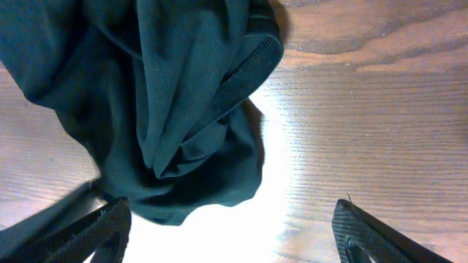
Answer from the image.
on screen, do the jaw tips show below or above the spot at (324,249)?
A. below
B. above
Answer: B. above
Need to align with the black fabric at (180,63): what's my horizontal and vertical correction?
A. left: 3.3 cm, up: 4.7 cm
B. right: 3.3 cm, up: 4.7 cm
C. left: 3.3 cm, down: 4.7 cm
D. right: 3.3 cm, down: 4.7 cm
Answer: A. left: 3.3 cm, up: 4.7 cm
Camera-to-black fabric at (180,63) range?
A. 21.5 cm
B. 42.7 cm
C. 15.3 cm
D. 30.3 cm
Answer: C. 15.3 cm
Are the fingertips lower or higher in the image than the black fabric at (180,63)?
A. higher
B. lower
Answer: B. lower
